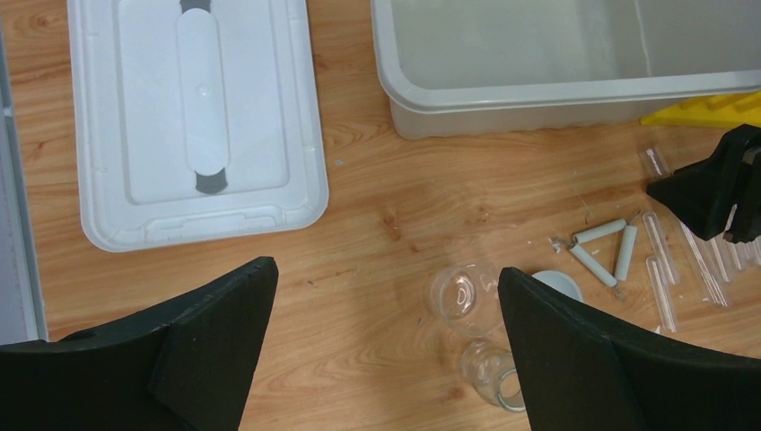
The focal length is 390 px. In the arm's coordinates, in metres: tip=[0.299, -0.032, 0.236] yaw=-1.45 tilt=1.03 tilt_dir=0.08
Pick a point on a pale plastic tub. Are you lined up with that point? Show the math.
Pale plastic tub: at (495, 65)
Going straight down, the gripper lands at: (371, 276)
Error right in the picture ≈ 0.123 m
Error up in the picture ≈ 0.220 m
Picture right, in the arm's axes = (cos(yaw), sin(yaw)) = (cos(-1.45), sin(-1.45)) = (0.121, -0.993)
Picture up, in the arm's axes = (-sin(yaw), cos(yaw)) = (0.993, 0.121)
Move = error right * picture right + error up * picture up = 0.123 * (0.121, -0.993) + 0.220 * (0.993, 0.121) = (0.233, -0.096) m
New position = tip + move = (0.299, -0.032) + (0.233, -0.096) = (0.532, -0.128) m
Distance to move = sqrt(0.233^2 + (-0.096)^2) = 0.252 m
Lined up (within 0.02 m)? 0.252 >= 0.02, so no
